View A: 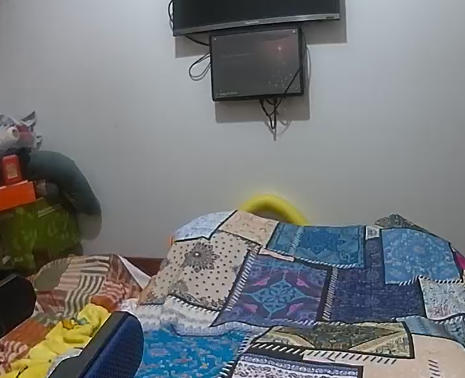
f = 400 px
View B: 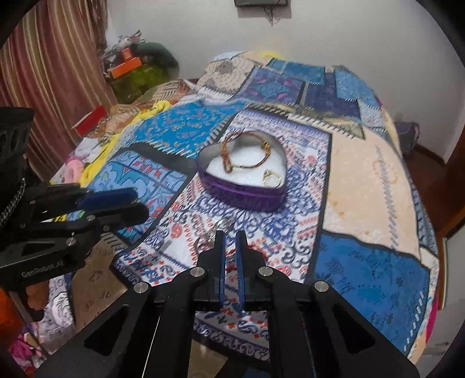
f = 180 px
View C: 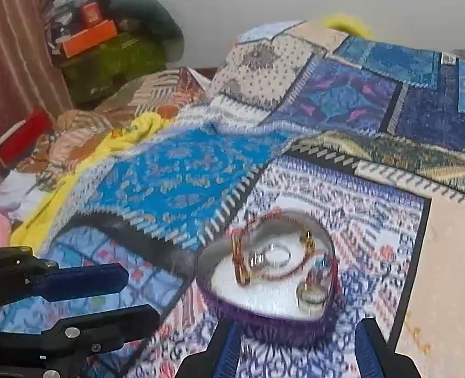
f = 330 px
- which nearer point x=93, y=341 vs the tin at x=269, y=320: Point x=93, y=341.
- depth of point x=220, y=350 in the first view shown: 0.58 m.
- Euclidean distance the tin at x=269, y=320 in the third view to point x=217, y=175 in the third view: 0.22 m.
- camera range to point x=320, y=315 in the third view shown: 0.18 m.
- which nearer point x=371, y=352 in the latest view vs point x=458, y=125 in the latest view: Point x=371, y=352 in the latest view.
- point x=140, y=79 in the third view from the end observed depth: 1.84 m.
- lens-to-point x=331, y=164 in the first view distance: 1.67 m.
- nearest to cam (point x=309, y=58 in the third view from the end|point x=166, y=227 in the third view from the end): Point x=309, y=58 in the third view from the end.
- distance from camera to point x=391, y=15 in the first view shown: 1.46 m.
